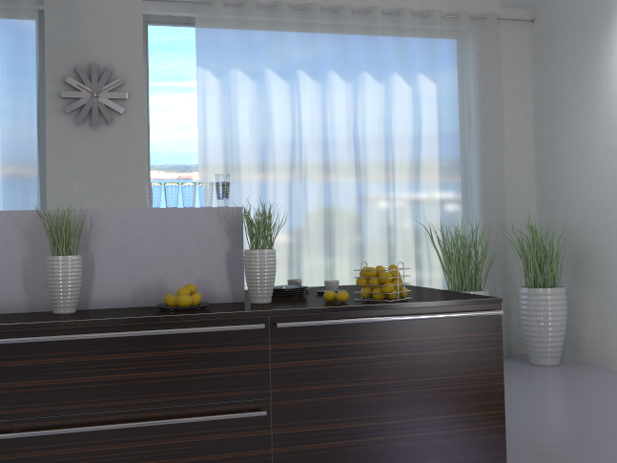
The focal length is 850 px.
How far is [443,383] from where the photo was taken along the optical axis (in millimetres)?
3768

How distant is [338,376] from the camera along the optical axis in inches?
143

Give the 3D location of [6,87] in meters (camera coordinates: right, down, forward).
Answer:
(-2.33, -1.11, 6.49)

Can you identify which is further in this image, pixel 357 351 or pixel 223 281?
pixel 223 281

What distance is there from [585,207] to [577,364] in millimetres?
1319

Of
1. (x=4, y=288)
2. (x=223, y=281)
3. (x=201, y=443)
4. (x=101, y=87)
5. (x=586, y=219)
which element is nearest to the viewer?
(x=201, y=443)

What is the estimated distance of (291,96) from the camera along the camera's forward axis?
7092 millimetres

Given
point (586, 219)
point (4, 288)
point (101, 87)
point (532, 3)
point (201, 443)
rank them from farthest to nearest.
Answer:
1. point (532, 3)
2. point (586, 219)
3. point (101, 87)
4. point (4, 288)
5. point (201, 443)

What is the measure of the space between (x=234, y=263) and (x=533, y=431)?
212cm

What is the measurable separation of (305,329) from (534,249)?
13.6 ft

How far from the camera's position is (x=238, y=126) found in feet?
23.0

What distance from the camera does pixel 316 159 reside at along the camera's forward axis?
715 centimetres

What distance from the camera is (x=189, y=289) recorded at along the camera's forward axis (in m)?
3.69

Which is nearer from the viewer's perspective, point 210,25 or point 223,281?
point 223,281

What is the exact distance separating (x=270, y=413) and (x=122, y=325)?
0.71 meters

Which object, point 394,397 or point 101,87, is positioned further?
point 101,87

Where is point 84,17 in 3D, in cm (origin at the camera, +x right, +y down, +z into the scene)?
(-176, -167, 657)

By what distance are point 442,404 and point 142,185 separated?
3.67 metres

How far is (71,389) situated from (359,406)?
1199 millimetres

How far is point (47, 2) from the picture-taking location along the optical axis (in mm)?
6486

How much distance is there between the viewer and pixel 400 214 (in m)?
7.42

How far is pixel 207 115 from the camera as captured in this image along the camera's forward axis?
22.8 feet

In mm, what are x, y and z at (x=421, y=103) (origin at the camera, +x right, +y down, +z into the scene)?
(1005, -1142, 7507)
